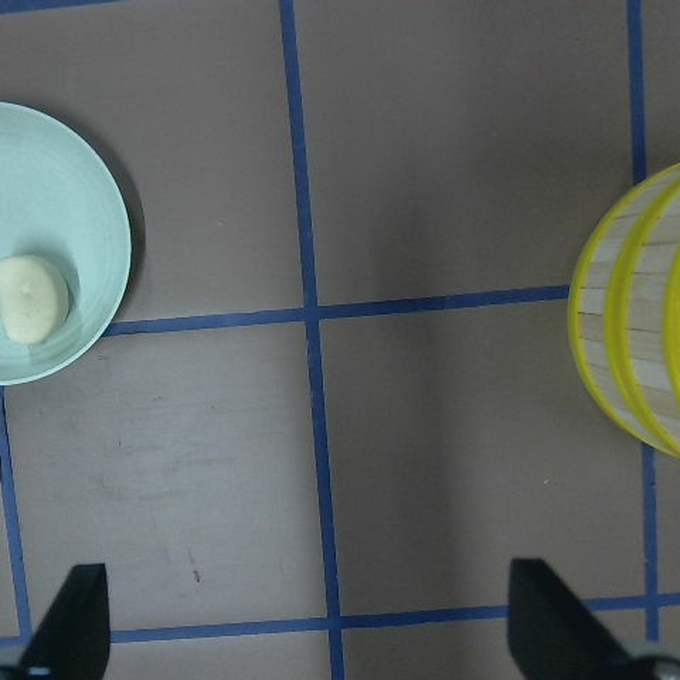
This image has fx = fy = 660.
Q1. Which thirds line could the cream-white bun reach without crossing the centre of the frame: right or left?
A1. left

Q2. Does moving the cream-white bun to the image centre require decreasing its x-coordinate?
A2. no

